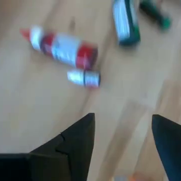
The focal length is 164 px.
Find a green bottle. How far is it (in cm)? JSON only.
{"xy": [125, 25], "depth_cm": 23.3}
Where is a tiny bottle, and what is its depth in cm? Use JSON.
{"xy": [84, 77], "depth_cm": 23.2}
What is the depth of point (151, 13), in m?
0.26
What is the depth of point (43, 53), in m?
0.26
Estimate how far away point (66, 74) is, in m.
0.25
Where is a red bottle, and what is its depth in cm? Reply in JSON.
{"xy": [62, 47], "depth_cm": 22.5}
